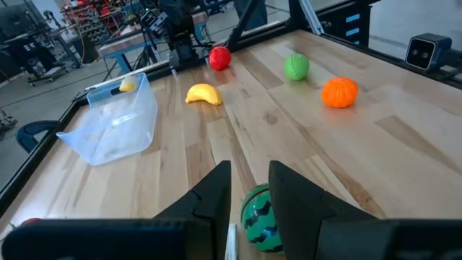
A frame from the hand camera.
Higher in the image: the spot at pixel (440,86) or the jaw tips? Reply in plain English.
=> The spot at pixel (440,86) is higher in the image.
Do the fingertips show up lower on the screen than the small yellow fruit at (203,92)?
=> Yes.
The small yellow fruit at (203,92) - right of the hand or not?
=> No
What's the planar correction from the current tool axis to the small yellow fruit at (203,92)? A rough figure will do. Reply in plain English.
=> To line the gripper up with the small yellow fruit at (203,92) in its own frame, it should move 7 cm to the left and 4 cm down.
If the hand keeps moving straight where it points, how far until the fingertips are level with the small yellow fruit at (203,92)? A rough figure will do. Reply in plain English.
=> The small yellow fruit at (203,92) lies ahead of the gripper tips, along the gripper axis, by 40 cm.
